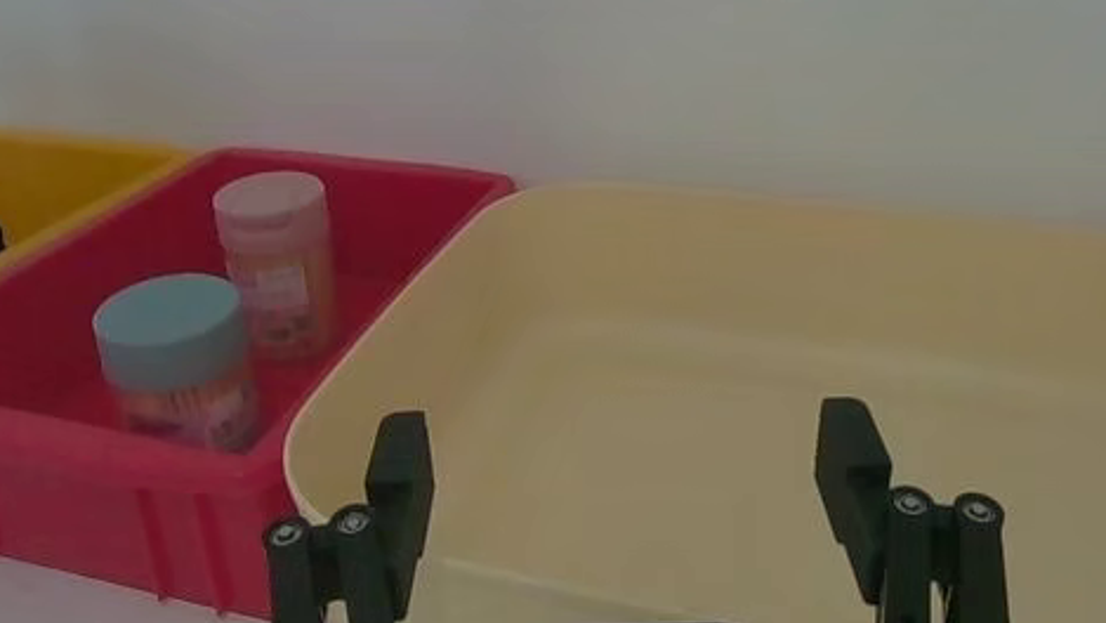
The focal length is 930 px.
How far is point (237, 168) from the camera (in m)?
0.502
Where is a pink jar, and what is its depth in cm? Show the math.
Position in the image: (270, 215)
Opposite edges: (265, 173), (295, 356)
Size in pixels = sqrt((295 - 265)^2 + (356 - 173)^2) = 185 px
Actual size: about 8.7 cm
Distance = focal length * actual size / size in pixels = 930 * 8.7 / 185 = 43.7 cm
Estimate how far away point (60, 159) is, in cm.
51.9
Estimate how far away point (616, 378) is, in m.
0.431
